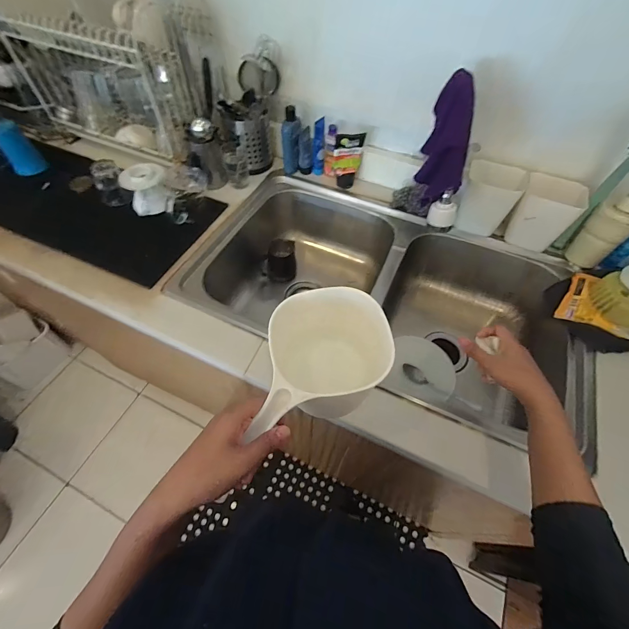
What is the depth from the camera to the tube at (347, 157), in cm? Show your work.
Edges: (353, 133), (342, 189)
Physical size parallel to the image plane ≈ 14.3 cm
Size in the image = √((353 - 342)² + (189 - 133)²) = 57 px
Focal length ≈ 320 px
Distance = focal length · physical size / size in the image = 320 · 14.3 / 57 = 80.3 cm
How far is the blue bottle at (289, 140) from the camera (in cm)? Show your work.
Edges: (290, 104), (290, 175)
Physical size parallel to the image plane ≈ 18.4 cm
Size in the image = 175 - 104 = 71 px
Distance = focal length · physical size / size in the image = 320 · 18.4 / 71 = 82.9 cm
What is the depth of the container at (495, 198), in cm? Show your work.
Edges: (501, 163), (480, 236)
Physical size parallel to the image plane ≈ 17.1 cm
Size in the image = √((501 - 480)² + (236 - 163)²) = 76 px
Distance = focal length · physical size / size in the image = 320 · 17.1 / 76 = 72.0 cm
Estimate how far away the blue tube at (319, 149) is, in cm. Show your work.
Edges: (319, 117), (317, 175)
Physical size parallel to the image plane ≈ 14.7 cm
Size in the image = √((319 - 317)² + (175 - 117)²) = 58 px
Distance = focal length · physical size / size in the image = 320 · 14.7 / 58 = 81.1 cm
